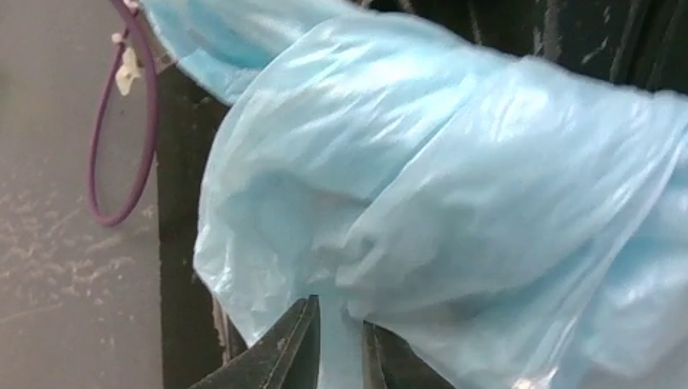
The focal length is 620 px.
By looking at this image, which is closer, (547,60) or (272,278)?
(547,60)

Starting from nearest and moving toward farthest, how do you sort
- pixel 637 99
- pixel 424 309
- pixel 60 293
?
1. pixel 637 99
2. pixel 424 309
3. pixel 60 293

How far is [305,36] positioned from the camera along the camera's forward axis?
103 millimetres

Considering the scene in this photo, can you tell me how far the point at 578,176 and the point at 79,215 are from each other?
0.468m

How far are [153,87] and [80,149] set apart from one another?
9.2 centimetres

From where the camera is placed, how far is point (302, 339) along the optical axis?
0.116 metres

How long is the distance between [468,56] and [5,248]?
1.771 feet

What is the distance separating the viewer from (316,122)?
9.7 centimetres

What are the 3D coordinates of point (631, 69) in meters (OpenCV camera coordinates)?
(0.042, -0.018, 0.091)

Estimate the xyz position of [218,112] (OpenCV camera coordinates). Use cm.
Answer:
(-8.6, -5.5, 43.2)

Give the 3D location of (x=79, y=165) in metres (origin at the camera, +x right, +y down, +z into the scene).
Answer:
(-0.214, -0.023, 0.509)

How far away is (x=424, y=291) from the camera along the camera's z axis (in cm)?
10.4

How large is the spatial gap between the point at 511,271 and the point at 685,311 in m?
0.027

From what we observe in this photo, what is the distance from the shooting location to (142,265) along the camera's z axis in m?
0.429

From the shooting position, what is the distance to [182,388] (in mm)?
373

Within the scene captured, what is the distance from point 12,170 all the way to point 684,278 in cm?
58.9

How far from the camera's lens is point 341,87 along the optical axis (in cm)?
9.6

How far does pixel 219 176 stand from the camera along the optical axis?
0.112 meters

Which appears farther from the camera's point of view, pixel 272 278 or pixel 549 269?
pixel 272 278

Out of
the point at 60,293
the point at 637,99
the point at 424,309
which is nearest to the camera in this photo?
the point at 637,99

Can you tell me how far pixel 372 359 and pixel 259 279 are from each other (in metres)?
0.032

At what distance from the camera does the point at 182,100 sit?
459mm

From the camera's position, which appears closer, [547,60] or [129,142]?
[547,60]
